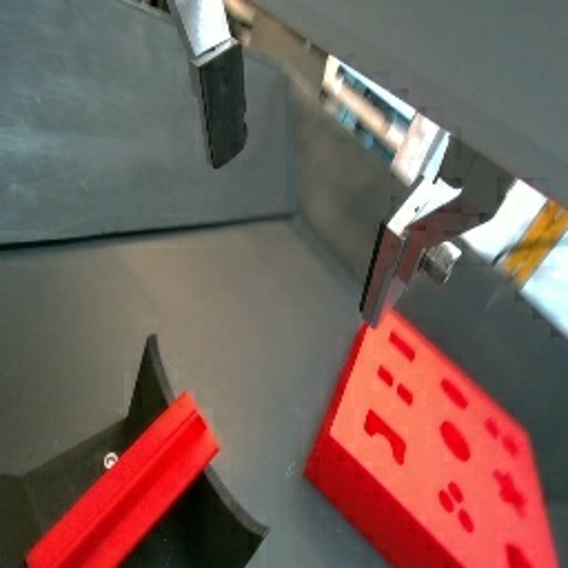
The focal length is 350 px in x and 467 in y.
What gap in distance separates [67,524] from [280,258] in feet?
1.27

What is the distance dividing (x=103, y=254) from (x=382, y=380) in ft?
1.05

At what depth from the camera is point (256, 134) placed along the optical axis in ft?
1.90

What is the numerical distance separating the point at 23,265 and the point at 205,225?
0.22 metres

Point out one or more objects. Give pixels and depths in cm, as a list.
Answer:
- peg (125, 484): 18.5 cm
- dark block (85, 467): 23.0 cm

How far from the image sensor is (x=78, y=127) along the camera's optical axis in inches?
14.08

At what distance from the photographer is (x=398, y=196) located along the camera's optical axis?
55.6 centimetres

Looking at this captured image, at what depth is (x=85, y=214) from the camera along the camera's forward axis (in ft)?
1.17

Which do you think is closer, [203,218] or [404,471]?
[404,471]

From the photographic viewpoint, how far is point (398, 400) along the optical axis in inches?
14.24

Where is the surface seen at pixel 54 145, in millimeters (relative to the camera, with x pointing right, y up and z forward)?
(-221, 103, 339)

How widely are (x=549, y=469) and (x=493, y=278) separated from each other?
0.20 metres

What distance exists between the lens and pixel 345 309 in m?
0.53

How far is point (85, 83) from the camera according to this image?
14.39 inches

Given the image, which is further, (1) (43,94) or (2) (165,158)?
(2) (165,158)

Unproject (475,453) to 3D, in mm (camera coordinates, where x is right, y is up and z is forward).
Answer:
(213, -137, 369)

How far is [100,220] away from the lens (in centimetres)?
36.9

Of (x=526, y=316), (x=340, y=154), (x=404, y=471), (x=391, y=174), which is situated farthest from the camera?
(x=340, y=154)
